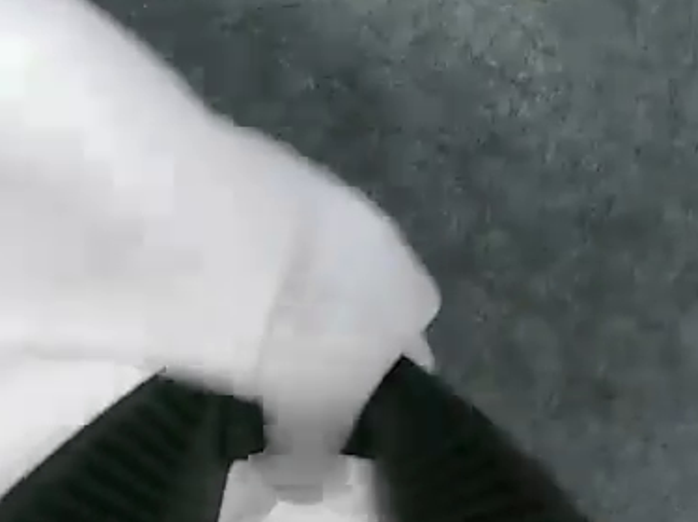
Is the spot at x=695, y=258 or is the spot at x=474, y=502 the farther one from the camera?
the spot at x=695, y=258

how far away is the spot at x=499, y=133 from the spot at x=474, y=502
I need it in metres.
~0.173 m

depth from camera for the spot at x=540, y=288
I need it in metres.
~0.274 m

Using depth, how far is the spot at x=695, y=258 from the spot at x=585, y=23, in metres?
~0.092 m

What's the range from the camera to the spot at x=437, y=405, in metres?
~0.118 m

Where along the depth axis is the spot at x=585, y=23, counting from the camera, in metres?
~0.247 m

How far from the camera would you say the spot at x=415, y=151 is, in metres?
~0.251 m

Report the depth value at the spot at x=499, y=133. I need it in metres.
~0.254 m

